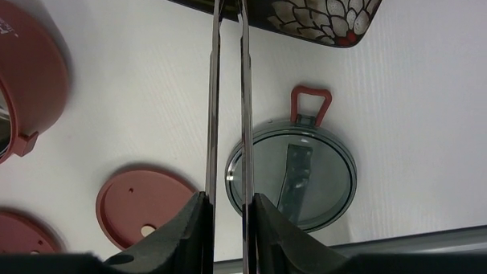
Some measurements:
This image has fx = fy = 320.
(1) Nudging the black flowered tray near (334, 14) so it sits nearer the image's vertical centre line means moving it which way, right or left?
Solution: Left
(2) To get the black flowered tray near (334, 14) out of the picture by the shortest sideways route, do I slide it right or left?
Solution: Right
